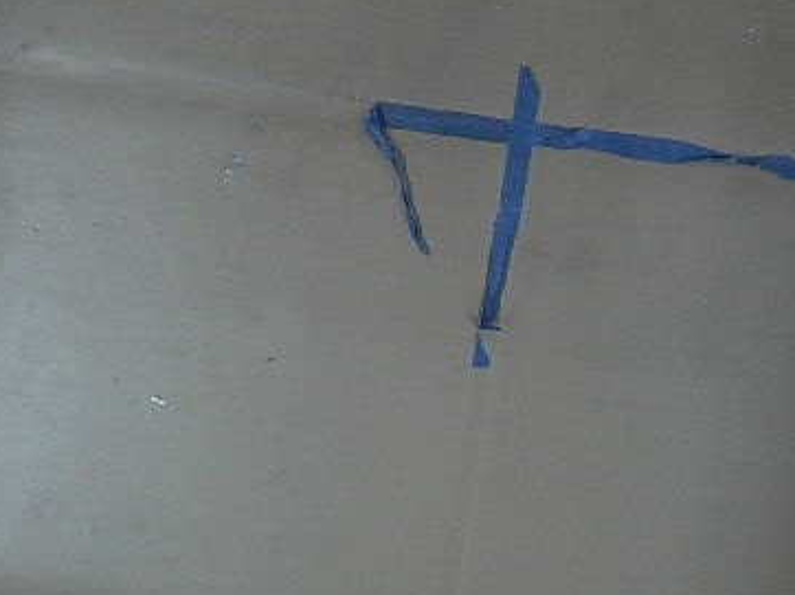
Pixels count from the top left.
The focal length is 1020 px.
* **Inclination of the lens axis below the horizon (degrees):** 81°
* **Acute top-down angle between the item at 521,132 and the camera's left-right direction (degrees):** 82°
